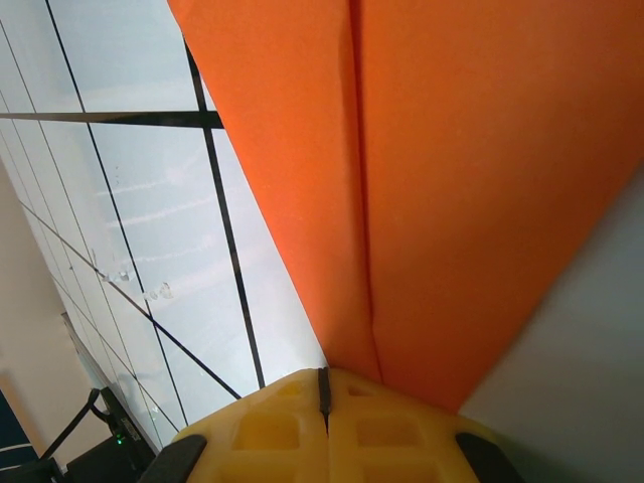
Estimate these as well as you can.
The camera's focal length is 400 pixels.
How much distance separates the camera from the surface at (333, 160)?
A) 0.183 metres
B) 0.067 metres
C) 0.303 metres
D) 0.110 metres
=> B
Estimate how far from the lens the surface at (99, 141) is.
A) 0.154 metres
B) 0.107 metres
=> A
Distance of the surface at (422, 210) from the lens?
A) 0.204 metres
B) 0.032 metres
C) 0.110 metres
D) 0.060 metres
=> D
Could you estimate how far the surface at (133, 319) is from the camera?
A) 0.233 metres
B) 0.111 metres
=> A
